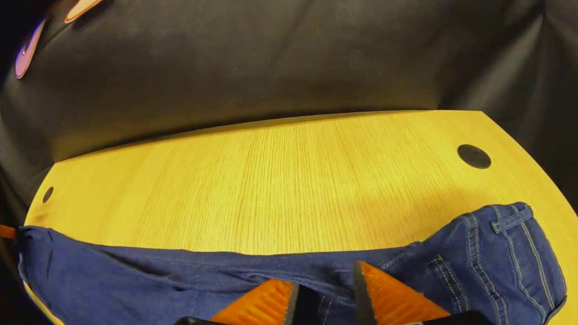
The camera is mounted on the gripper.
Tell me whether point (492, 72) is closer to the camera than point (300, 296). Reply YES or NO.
NO.

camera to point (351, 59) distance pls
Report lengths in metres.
About 0.288m.

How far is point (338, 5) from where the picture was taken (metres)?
About 0.220m.

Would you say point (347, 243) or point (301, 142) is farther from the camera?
Point (301, 142).

